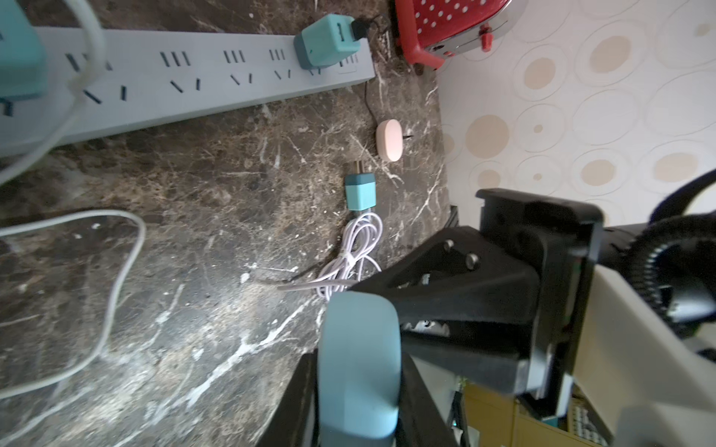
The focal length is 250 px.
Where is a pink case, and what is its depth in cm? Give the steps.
Pixel: (389, 139)
Opposite edges: (375, 141), (403, 140)
Size in pixels = sqrt((403 - 375)^2 + (141 - 140)^2) = 28 px
Actual size: about 4.6 cm
Depth = focal length * actual size / size in pixels = 250 * 4.6 / 28 = 41.1 cm
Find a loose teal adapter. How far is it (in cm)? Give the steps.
Pixel: (359, 193)
Opposite edges: (344, 187), (375, 185)
Size in pixels = sqrt((375 - 344)^2 + (187 - 185)^2) = 31 px
Actual size: about 4.3 cm
Depth = focal length * actual size / size in pixels = 250 * 4.3 / 31 = 34.7 cm
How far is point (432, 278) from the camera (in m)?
0.147
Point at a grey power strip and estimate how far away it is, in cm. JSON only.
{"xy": [193, 89], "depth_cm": 16.4}
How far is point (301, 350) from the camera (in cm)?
28.4
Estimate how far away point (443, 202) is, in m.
0.680
